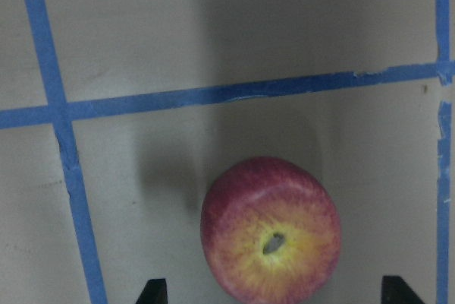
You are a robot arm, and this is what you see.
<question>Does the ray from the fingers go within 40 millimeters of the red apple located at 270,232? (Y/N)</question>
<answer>Y.</answer>
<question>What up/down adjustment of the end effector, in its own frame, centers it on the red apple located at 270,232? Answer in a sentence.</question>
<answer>The up/down offset of the red apple located at 270,232 from the tool axis, in the gripper frame, is 21 millimeters up.</answer>
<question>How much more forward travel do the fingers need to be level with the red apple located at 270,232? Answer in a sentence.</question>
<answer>The approach depth from the fingertips to the red apple located at 270,232 is about 11 millimeters.</answer>
